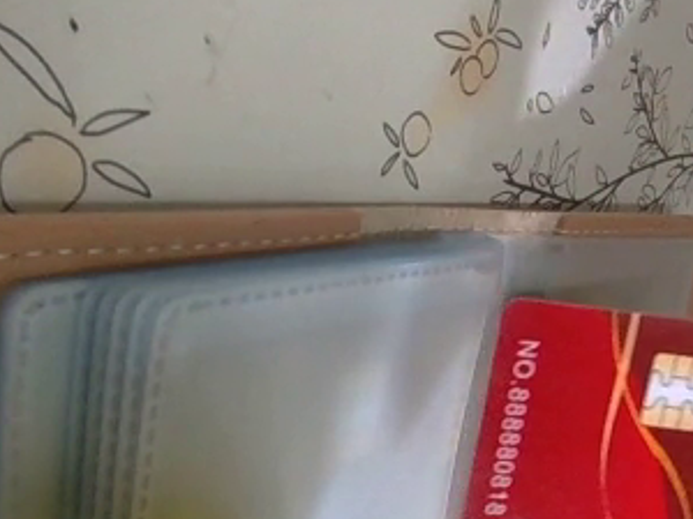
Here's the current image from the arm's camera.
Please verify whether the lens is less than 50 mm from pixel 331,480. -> Nope.
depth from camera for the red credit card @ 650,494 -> It's roughly 131 mm from the lens.
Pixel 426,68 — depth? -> Pixel 426,68 sits about 114 mm away.
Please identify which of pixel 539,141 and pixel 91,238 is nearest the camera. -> It looks like pixel 91,238 is nearer.
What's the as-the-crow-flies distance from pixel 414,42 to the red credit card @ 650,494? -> 73 mm or so.
